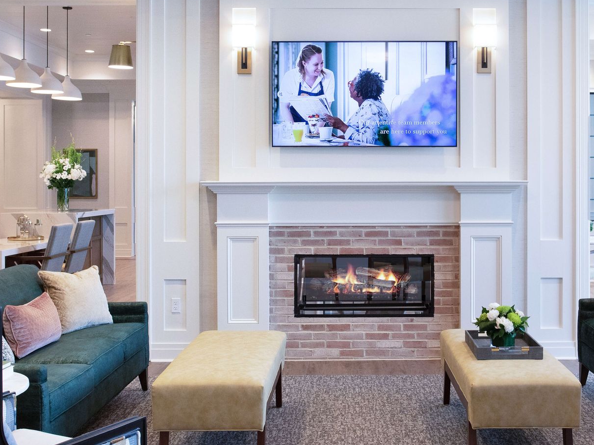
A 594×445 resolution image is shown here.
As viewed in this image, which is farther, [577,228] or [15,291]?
[577,228]

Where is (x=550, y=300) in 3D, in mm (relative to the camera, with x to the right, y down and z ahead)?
(1765, 546, 4184)

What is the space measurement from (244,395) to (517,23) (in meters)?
3.11

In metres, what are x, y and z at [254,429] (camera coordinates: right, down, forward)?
(-0.16, 0.84, 2.60)

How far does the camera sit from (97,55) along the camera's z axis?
9.41 m

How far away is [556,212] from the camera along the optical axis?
4.14 meters

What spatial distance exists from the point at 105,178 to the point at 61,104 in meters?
1.38

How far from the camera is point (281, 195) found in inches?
171

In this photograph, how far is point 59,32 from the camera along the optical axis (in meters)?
7.98

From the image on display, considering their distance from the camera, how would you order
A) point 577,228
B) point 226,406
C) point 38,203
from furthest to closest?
point 38,203 > point 577,228 > point 226,406

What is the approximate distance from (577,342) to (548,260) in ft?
1.95

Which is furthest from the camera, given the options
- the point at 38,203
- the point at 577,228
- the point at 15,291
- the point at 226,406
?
the point at 38,203

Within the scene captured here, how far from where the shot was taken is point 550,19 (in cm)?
408

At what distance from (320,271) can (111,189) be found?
6627 mm

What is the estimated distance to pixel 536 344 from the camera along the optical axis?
2831mm

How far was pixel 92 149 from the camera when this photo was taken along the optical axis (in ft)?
33.5

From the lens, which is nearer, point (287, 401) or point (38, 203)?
point (287, 401)

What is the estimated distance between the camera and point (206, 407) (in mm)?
2594

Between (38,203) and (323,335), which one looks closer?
(323,335)

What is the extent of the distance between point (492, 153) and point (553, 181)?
47 centimetres

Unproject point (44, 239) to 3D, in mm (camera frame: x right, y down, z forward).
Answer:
(-2220, 149, 5824)

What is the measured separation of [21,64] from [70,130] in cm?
415

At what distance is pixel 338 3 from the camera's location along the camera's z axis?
418 centimetres
